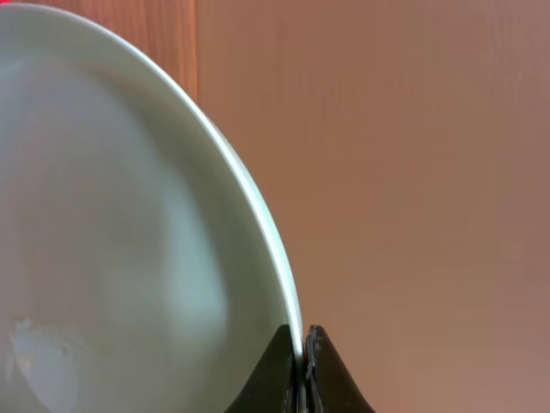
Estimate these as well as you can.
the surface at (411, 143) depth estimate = 16.8 inches
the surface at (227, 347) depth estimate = 4.5 inches
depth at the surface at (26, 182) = 5.6 inches
